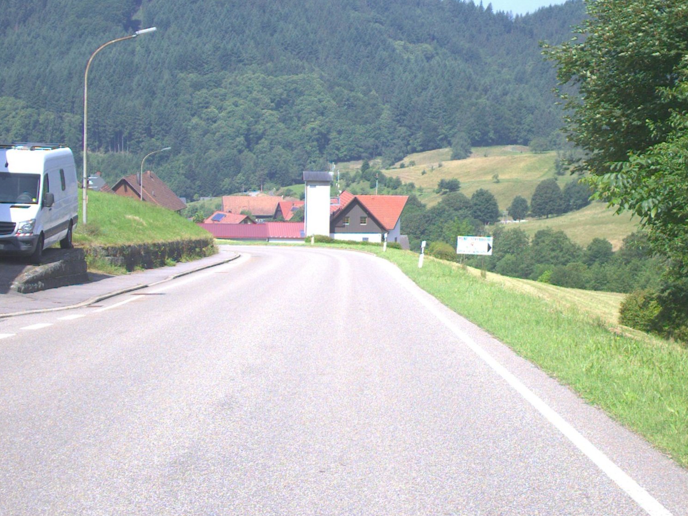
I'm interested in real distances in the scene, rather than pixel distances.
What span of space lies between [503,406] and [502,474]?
3760mm

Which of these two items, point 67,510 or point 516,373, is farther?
point 516,373

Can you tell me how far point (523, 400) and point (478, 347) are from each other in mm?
5859

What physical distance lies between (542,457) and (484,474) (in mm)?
912

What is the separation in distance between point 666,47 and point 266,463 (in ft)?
46.1

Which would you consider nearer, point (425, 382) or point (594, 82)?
point (425, 382)

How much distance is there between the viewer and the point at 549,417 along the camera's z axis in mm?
12758

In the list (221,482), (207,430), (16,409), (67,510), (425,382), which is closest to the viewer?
(67,510)

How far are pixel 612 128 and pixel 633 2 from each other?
2.03m

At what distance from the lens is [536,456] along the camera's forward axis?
10587mm

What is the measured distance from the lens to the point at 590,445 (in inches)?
439

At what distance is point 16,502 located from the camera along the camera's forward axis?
28.5 ft

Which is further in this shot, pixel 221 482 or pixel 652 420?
pixel 652 420

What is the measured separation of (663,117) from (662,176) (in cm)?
192

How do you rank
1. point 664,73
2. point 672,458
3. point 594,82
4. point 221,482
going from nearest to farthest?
point 221,482 < point 672,458 < point 664,73 < point 594,82

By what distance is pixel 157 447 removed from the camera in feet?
35.4

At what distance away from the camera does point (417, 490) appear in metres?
9.22

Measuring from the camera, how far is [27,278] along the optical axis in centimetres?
3332

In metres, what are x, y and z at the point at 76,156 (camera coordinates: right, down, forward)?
(-6.80, -2.56, 40.46)

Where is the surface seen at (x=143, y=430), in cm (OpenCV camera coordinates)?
(-147, 126, 1170)

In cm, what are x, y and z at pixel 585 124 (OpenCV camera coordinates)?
(408, -223, 2675)

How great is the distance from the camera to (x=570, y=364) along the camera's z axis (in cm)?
1704

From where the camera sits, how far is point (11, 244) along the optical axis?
35926mm
